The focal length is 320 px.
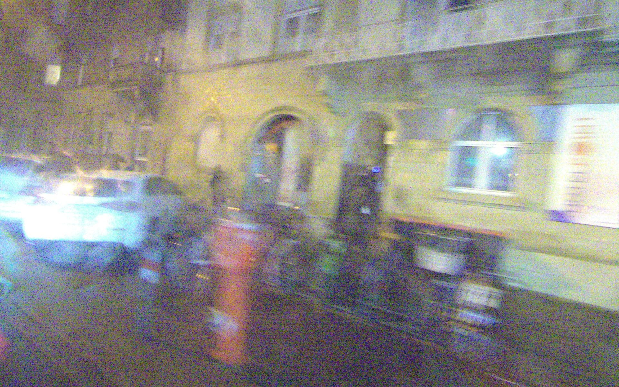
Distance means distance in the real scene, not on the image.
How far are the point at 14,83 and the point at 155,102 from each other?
17989 millimetres

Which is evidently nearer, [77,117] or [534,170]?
[534,170]

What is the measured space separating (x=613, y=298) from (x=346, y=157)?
631 centimetres

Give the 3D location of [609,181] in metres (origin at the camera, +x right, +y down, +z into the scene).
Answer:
(5.50, -0.38, 5.87)

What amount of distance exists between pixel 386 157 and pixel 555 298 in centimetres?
632

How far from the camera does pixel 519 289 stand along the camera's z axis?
636cm

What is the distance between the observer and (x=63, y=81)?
1906 cm

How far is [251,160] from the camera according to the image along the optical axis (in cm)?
1088

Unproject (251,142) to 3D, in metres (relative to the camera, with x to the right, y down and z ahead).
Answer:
(-2.00, -1.92, 10.70)

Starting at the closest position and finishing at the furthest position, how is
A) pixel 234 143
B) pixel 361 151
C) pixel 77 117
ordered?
pixel 361 151, pixel 234 143, pixel 77 117

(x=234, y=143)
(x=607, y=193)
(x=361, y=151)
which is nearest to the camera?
(x=607, y=193)

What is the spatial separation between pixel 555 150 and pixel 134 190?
7.91 metres

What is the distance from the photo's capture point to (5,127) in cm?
2307

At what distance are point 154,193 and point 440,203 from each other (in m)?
6.06

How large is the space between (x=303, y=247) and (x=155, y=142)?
11.4 m

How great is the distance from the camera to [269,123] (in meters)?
10.5

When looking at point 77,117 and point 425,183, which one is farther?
point 77,117

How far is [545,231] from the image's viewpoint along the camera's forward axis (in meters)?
6.35

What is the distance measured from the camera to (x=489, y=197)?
680 centimetres

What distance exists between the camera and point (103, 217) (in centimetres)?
486

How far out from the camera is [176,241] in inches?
274

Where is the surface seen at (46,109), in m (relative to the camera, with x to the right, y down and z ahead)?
(-15.92, -5.36, 19.14)

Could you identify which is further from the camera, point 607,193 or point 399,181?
point 399,181
